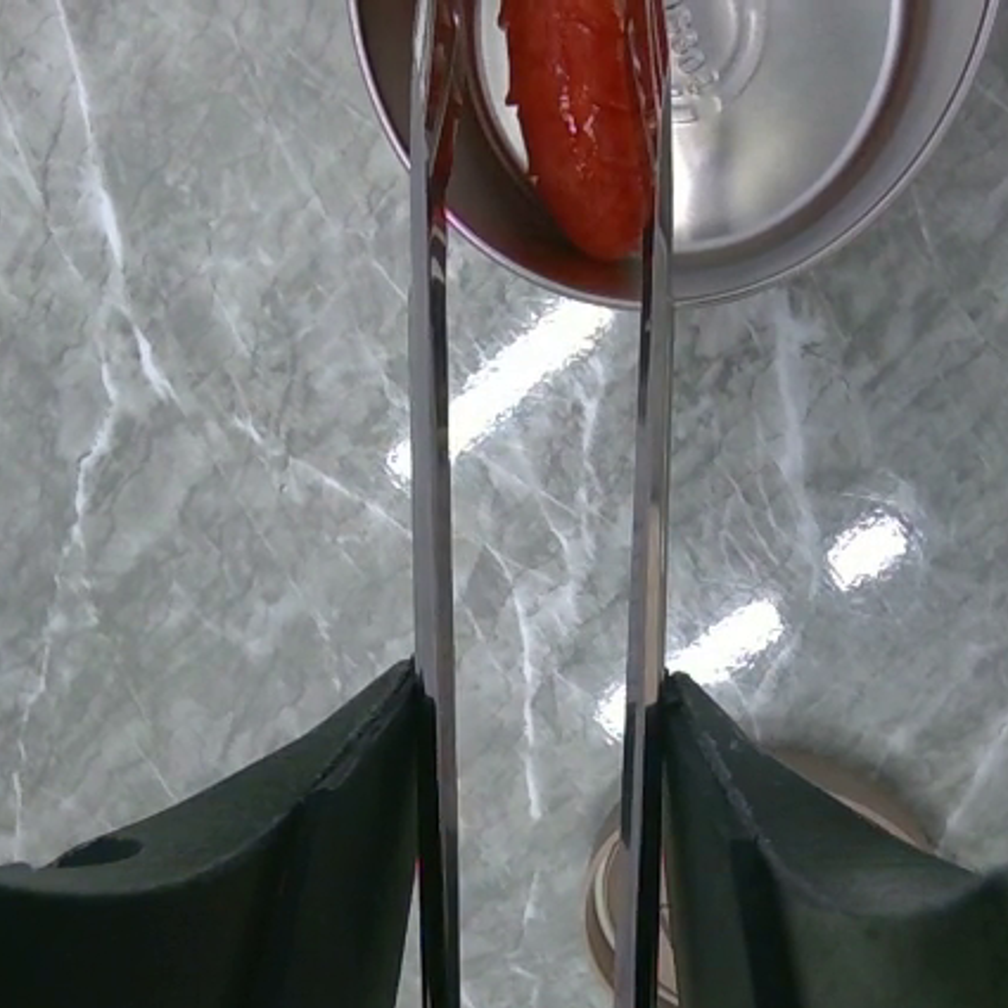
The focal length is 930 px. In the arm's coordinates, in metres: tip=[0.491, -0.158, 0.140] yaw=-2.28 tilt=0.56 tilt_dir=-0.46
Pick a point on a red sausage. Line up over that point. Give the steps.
Red sausage: pixel (572, 93)
Where the gripper would land: (630, 493)
Gap right in the picture ≈ -0.010 m
Gap up in the picture ≈ 0.097 m
Picture right, in the arm's axes = (cos(yaw), sin(yaw)) = (cos(-2.28), sin(-2.28)) = (-0.651, -0.759)
Picture up, in the arm's axes = (-sin(yaw), cos(yaw)) = (0.759, -0.651)
Move = gap right · picture right + gap up · picture up = -0.010 · (-0.651, -0.759) + 0.097 · (0.759, -0.651) = (0.080, -0.056) m
Target = tip + move = (0.491, -0.158) + (0.080, -0.056) = (0.571, -0.214) m
Distance to move = √(0.080² + (-0.056)²) = 0.098 m
Lined up to begin with (within 0.02 m)? 0.098 ≥ 0.02, so no
